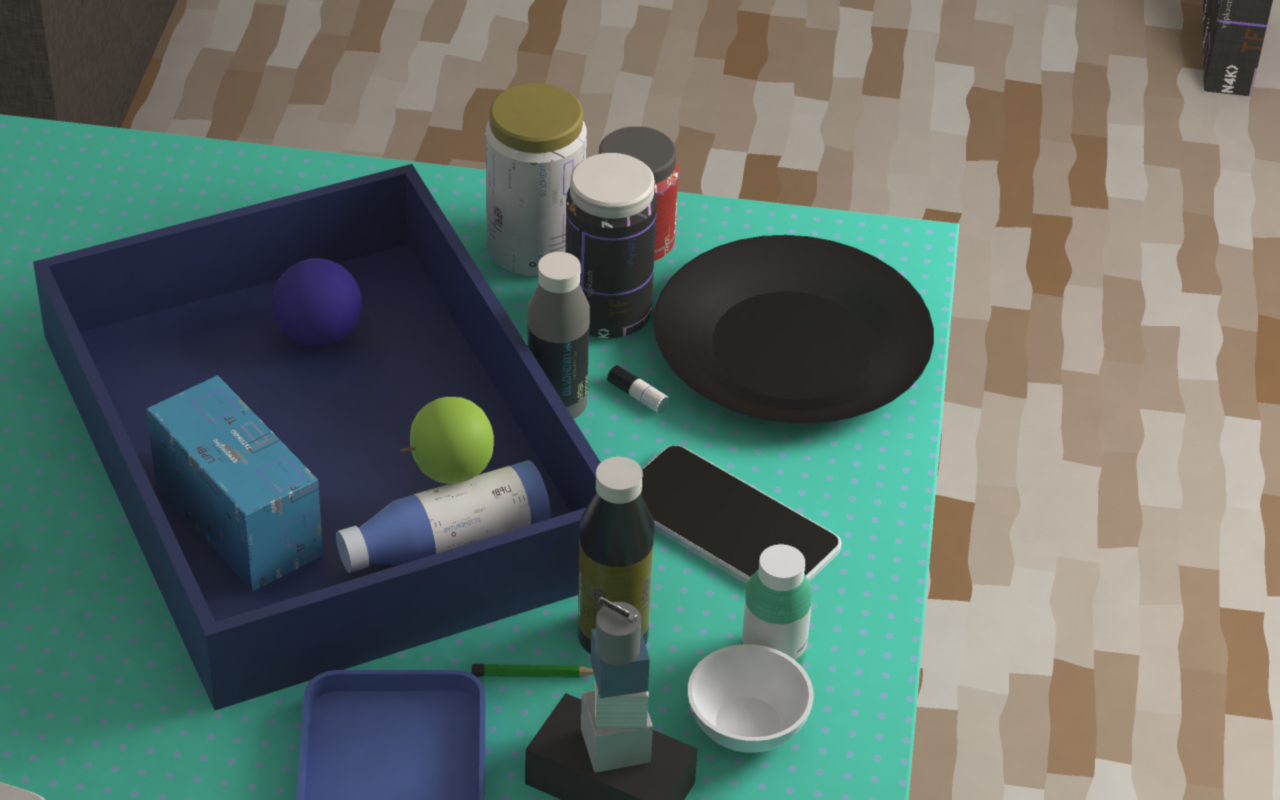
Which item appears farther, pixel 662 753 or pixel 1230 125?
pixel 1230 125

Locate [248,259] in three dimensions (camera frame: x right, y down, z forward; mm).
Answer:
(-300, -108, 2142)

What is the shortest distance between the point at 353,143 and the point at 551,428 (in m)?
1.506

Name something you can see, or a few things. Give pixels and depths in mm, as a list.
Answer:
- pencil (530, 670): 1883 mm
- cylinder (617, 635): 1700 mm

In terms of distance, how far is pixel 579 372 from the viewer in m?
2.042

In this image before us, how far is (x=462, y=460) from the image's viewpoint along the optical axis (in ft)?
6.302

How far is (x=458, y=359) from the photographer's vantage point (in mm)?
2109

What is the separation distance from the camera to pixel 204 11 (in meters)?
3.612

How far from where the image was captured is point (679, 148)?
3439mm

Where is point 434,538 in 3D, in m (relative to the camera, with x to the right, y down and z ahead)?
(-0.142, 0.095, 1.927)

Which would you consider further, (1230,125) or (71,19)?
(1230,125)

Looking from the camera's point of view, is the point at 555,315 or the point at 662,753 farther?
the point at 555,315

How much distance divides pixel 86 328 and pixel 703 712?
0.591 metres

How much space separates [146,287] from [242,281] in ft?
0.254

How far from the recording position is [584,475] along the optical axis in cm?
194.5

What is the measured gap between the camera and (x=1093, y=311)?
3245 millimetres

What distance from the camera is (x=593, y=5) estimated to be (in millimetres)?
3649

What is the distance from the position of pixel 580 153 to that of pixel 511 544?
14.76 inches
